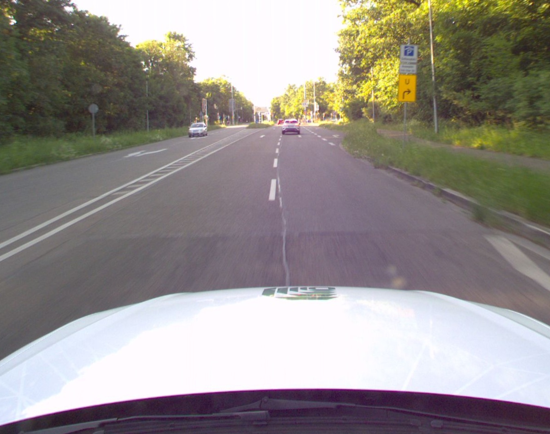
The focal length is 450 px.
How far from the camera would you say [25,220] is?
23.7 feet

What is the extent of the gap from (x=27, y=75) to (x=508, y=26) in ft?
96.9

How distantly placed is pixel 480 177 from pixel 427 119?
25526mm

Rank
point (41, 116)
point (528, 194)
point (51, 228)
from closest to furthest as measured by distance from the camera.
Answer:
1. point (528, 194)
2. point (51, 228)
3. point (41, 116)

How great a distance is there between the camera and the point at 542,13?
20.3 metres

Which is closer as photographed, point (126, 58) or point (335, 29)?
point (335, 29)

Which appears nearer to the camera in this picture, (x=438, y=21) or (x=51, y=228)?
(x=51, y=228)

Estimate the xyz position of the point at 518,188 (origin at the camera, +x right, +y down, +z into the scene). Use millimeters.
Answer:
(3491, -409, 6327)

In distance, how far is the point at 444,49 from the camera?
81.3 feet

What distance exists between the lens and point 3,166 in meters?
17.5

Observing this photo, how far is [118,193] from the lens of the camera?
31.0 feet

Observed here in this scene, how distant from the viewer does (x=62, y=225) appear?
6.80 meters

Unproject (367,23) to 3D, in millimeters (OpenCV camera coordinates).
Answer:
(7098, -14337, 31395)

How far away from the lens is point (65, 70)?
3946 cm

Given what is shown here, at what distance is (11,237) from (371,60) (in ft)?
111

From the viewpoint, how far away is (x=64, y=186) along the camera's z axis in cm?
1078

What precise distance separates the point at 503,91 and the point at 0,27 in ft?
85.5

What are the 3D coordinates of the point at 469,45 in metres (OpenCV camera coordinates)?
(10.26, -8.80, 21.78)

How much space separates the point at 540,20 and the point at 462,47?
371 centimetres

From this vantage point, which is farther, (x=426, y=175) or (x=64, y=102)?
(x=64, y=102)

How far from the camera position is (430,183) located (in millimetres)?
9657

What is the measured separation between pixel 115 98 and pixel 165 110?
2597 cm

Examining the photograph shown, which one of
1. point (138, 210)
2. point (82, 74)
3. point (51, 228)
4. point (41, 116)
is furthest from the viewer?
point (82, 74)
